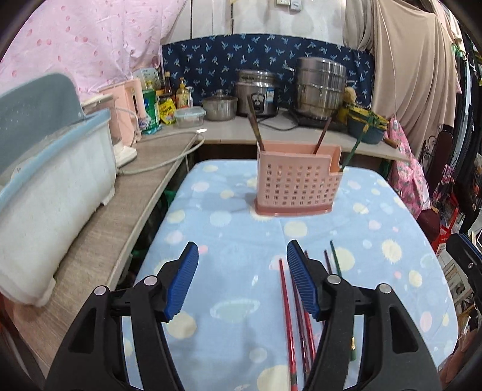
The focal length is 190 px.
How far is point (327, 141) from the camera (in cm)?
70.1
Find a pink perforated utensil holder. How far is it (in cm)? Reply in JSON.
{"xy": [298, 182], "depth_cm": 34.8}
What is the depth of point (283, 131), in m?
0.76
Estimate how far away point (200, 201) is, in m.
0.43
